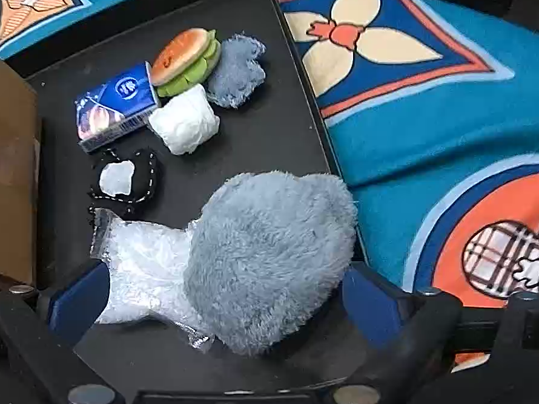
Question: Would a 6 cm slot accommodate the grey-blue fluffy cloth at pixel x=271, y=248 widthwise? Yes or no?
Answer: no

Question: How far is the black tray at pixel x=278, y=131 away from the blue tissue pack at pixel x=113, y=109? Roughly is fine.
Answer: I'd say 12 cm.

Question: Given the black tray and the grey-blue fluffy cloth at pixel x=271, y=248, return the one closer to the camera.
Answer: the grey-blue fluffy cloth

